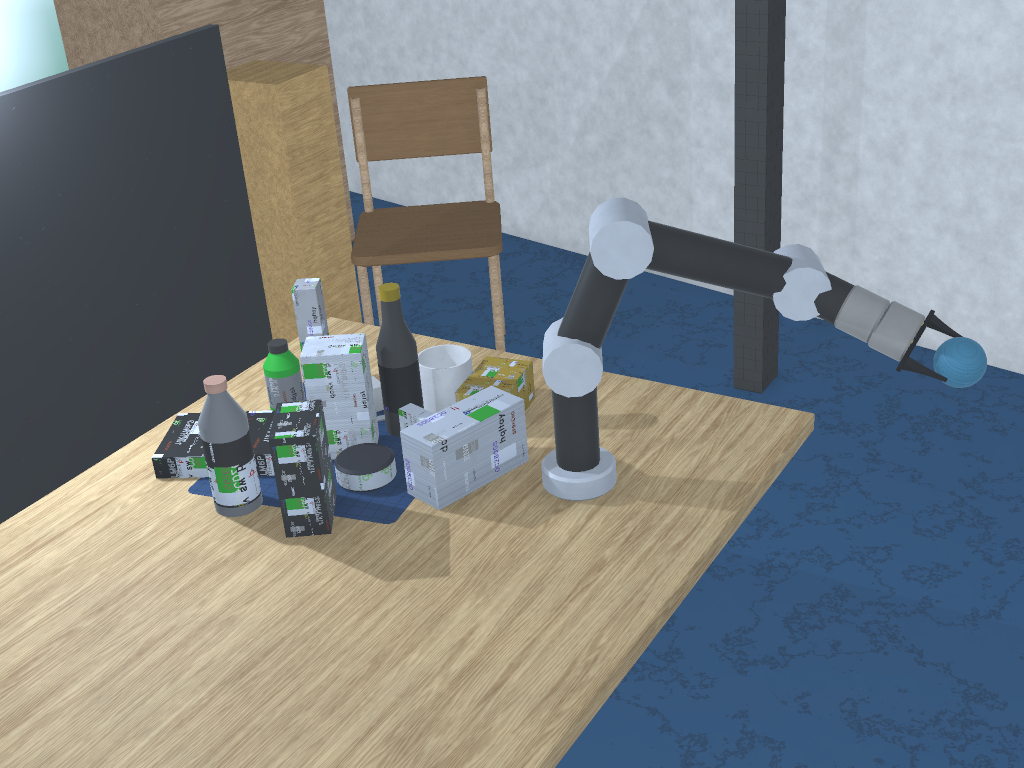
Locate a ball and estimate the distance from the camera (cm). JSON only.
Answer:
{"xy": [960, 362], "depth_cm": 169.2}

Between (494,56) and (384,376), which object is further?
(494,56)

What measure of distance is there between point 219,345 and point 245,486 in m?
0.654

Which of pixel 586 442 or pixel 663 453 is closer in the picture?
pixel 586 442

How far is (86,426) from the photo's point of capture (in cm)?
215.6

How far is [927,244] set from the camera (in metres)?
3.897

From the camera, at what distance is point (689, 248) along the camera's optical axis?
65.79 inches

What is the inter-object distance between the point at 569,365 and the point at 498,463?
220mm

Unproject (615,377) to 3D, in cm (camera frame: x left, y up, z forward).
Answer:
(-16.4, 1.0, 209.8)

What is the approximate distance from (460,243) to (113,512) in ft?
6.923

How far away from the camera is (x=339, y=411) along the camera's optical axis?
189.3 centimetres

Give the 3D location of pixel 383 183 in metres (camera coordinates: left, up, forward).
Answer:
(0.543, 0.848, 5.584)

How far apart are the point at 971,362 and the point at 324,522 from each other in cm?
86.4

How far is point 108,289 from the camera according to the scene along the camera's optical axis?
2.143 m

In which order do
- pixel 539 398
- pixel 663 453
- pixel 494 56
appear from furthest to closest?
pixel 494 56
pixel 539 398
pixel 663 453

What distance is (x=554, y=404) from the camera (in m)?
1.757

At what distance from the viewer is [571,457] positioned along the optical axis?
1775 millimetres

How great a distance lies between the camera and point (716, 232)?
174.55 inches
